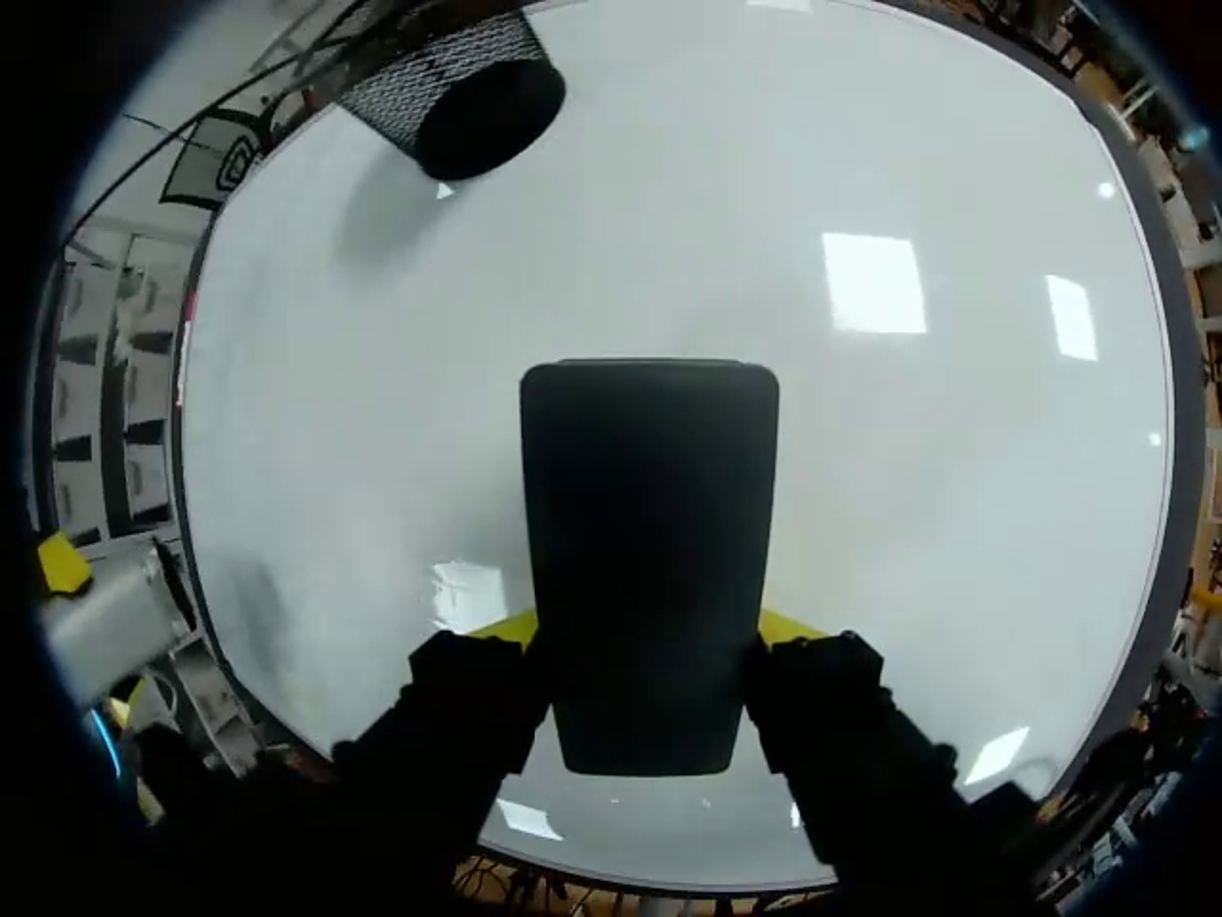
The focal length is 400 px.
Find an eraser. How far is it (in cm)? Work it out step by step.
Pixel: (650, 545)
Edge pixels: (533, 568), (764, 568)
Span in pixels = 764 − 533 = 231 px
Real span ≈ 4.9 cm
Distance from the camera = focal length × real span / span in pixels = 400 × 4.9 / 231 = 8.5 cm
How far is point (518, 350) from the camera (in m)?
0.14
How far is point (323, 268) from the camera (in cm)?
15.7
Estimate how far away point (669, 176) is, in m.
0.12
